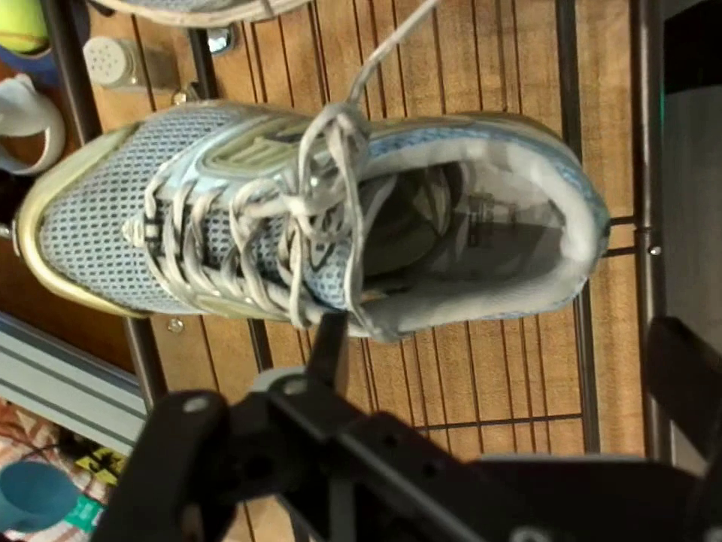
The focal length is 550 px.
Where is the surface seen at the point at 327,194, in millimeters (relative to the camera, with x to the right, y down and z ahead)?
(-11, -25, 179)

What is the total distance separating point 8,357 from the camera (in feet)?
2.24

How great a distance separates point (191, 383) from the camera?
2.338 feet

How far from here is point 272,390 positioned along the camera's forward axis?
0.11 m

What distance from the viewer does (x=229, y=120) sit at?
219 mm

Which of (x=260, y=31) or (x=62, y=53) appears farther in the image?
(x=260, y=31)

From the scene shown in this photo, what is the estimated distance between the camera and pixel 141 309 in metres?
0.24

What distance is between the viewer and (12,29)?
555 millimetres

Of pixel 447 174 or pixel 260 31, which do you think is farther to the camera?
pixel 260 31

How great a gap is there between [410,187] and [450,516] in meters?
0.16

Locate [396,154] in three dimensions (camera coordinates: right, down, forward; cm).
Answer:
(1.2, -4.0, 18.7)

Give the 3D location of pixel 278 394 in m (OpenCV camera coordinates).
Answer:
(-0.016, 0.025, 0.112)

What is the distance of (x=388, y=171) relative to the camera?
190 millimetres

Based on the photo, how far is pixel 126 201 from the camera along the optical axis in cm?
22.0

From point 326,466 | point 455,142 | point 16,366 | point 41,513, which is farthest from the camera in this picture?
point 16,366

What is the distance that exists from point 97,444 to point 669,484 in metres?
0.75

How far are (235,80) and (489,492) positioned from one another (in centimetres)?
57.6

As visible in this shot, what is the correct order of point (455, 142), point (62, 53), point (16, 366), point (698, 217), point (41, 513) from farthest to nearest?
point (698, 217)
point (16, 366)
point (41, 513)
point (62, 53)
point (455, 142)

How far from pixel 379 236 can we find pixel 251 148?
5.8 cm

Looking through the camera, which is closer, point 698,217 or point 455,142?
point 455,142

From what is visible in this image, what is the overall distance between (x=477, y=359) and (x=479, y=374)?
18 mm

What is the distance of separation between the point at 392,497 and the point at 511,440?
592mm

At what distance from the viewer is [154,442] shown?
9.8 cm
